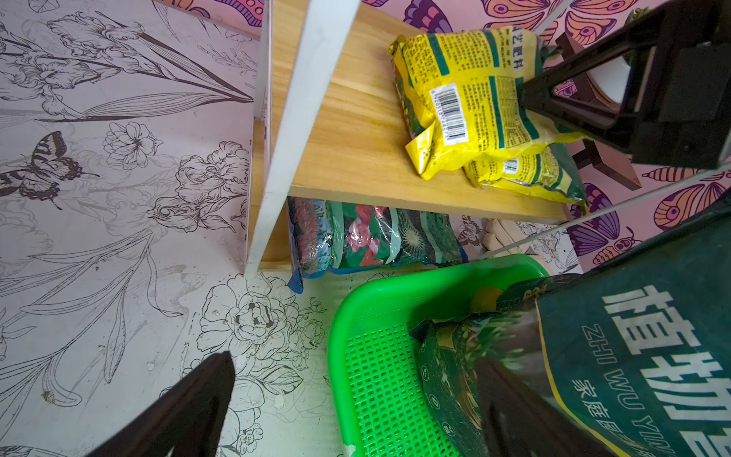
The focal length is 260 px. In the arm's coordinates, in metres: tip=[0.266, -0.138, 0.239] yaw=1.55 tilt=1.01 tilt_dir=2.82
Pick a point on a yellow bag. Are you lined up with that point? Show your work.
Yellow bag: at (463, 73)
Where the gripper would land if it went straight down: (265, 368)
Gap right in the image ~ 0.065 m
Gap up in the image ~ 0.158 m
Image right, in the arm's axes = (cos(yaw), sin(yaw)) = (cos(1.55), sin(1.55)) = (0.021, 1.000)
Image up, in the arm's axes = (-sin(yaw), cos(yaw)) = (-1.000, 0.021)
Move = gap right * image right + gap up * image up = 0.065 * (0.021, 1.000) + 0.158 * (-1.000, 0.021) = (-0.157, 0.068) m
New position = tip + move = (0.266, -0.138) + (-0.157, 0.068) = (0.109, -0.070) m
Distance to move = sqrt((-0.157)**2 + 0.068**2) = 0.171 m
Lined up (within 0.02 m)? 0.171 >= 0.02, so no
